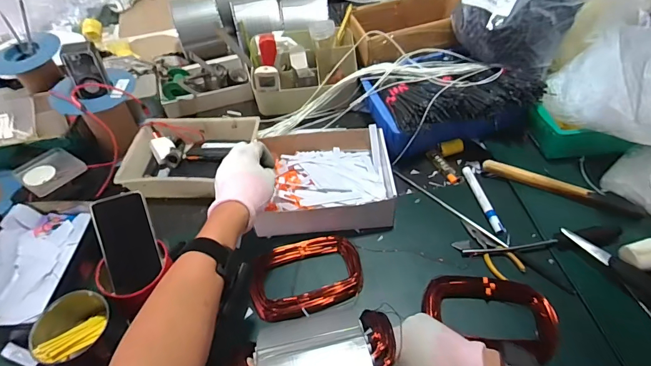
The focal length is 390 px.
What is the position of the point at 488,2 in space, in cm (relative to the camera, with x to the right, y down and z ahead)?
(30.5, -33.8, 72.6)

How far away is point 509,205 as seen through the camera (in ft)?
2.242

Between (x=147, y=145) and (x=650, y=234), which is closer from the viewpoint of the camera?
(x=650, y=234)

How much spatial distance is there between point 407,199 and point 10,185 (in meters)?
0.813

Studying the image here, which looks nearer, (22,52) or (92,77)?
(92,77)

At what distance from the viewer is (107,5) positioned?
1.252 m

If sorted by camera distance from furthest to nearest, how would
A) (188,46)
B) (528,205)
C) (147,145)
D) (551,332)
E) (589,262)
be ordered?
1. (188,46)
2. (147,145)
3. (528,205)
4. (589,262)
5. (551,332)

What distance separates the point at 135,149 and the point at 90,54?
18.7 centimetres

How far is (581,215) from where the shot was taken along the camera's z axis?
25.58 inches

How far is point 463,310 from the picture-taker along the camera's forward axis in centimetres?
57.9

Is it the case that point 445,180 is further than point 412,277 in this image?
Yes

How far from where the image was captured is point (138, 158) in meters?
0.773

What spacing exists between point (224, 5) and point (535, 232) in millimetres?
920

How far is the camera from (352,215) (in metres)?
0.683

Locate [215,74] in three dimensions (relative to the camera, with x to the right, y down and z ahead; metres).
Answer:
(-0.264, -0.261, 0.933)

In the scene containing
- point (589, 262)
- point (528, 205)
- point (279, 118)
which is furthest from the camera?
point (279, 118)

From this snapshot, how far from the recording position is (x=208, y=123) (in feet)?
2.669

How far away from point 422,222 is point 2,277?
0.693 m

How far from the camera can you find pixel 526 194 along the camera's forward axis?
695 mm

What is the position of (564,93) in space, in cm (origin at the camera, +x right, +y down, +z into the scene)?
(44.2, -16.5, 71.7)

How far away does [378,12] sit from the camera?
897 millimetres

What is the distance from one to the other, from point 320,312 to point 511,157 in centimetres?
50.1

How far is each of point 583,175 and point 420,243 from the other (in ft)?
1.187
